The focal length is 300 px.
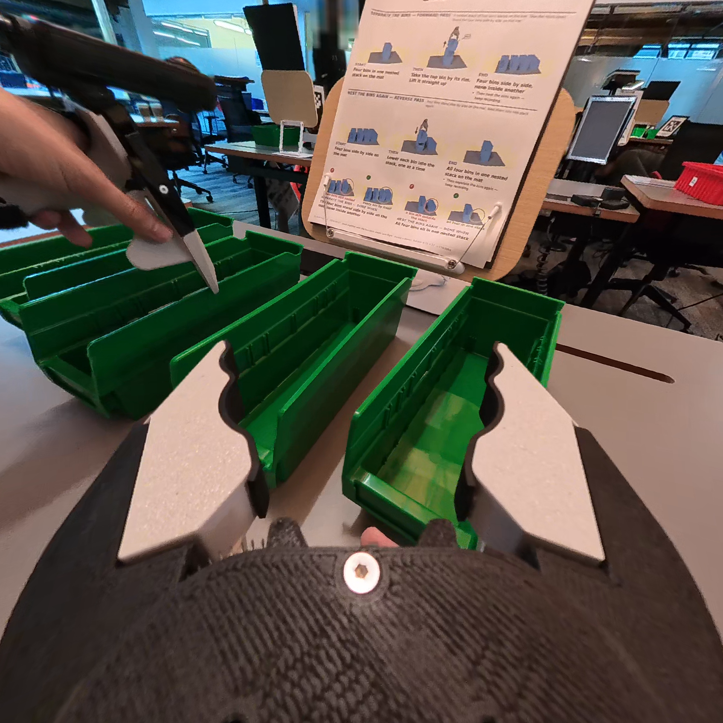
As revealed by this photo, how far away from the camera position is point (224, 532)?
2.55 inches

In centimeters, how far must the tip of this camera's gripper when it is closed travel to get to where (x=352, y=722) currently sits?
13.0

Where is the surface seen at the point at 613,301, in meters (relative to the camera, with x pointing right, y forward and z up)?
(1.789, 2.152, 0.423)

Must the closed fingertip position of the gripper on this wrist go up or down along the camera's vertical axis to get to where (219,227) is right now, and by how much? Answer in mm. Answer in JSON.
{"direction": "up", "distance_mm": 196}

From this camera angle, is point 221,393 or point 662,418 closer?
point 221,393

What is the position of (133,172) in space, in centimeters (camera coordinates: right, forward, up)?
(-17.8, 23.6, 14.7)

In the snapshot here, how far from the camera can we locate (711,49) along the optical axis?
4182 millimetres

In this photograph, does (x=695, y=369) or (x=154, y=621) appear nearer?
(x=154, y=621)

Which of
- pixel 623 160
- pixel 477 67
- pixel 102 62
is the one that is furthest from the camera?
pixel 623 160

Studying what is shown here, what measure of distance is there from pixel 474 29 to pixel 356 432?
515 millimetres

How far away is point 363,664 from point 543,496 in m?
0.048

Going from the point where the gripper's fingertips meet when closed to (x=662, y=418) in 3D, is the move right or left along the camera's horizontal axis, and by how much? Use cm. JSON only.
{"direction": "right", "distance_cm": 35.4}

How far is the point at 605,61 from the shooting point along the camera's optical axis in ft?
13.698

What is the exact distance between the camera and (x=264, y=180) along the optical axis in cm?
233.2

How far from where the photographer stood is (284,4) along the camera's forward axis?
4.497ft

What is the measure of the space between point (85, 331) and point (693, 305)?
3404 millimetres

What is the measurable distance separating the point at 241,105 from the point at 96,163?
4910 mm

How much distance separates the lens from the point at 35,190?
0.217 meters

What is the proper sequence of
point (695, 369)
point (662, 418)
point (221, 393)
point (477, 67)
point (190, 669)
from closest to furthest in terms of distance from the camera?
point (190, 669), point (221, 393), point (662, 418), point (477, 67), point (695, 369)

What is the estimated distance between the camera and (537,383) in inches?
3.88

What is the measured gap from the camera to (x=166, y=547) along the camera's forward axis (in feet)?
0.187

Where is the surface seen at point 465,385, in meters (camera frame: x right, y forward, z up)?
(0.128, 0.375, -0.030)

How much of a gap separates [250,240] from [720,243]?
1.818 meters

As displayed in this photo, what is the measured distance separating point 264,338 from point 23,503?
0.224 m

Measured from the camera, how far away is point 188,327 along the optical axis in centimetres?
30.8

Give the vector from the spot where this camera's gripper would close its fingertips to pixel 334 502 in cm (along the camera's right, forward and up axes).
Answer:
(-2.3, 10.2, -13.3)

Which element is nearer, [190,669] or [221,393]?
[190,669]
